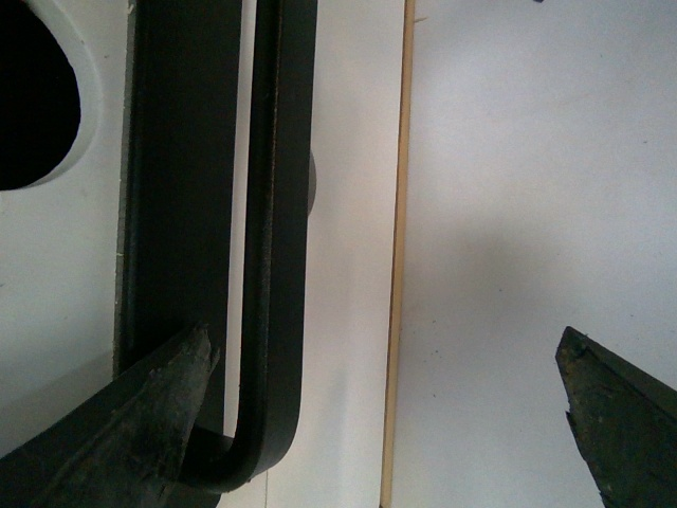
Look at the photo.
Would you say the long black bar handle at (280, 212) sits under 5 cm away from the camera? Nope
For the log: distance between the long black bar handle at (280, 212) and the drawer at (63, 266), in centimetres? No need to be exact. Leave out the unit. 4
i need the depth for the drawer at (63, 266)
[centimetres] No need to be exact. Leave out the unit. 8
